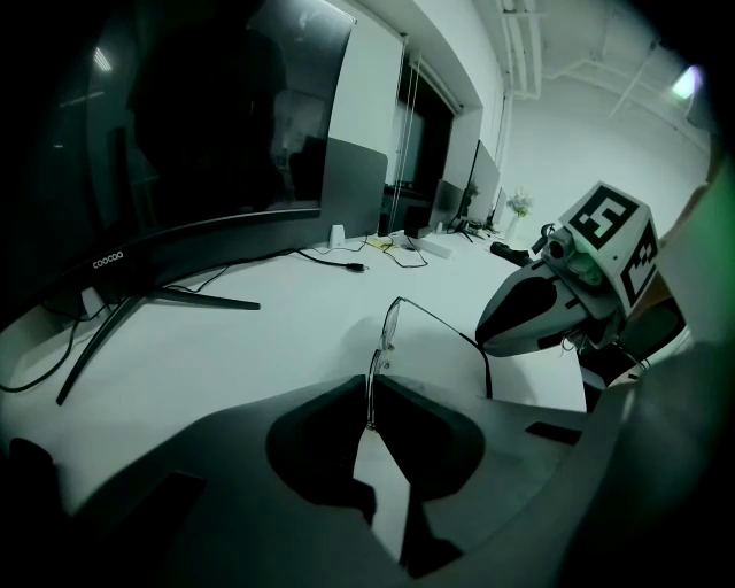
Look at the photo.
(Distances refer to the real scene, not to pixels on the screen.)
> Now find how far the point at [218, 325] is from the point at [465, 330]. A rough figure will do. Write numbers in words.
Fourteen inches
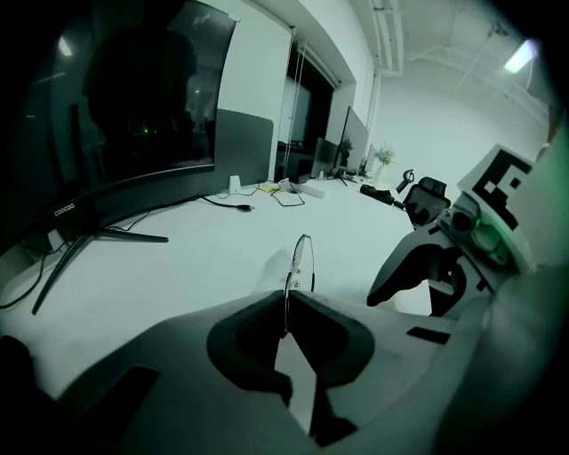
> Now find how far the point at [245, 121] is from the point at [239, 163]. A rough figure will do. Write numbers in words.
Five inches
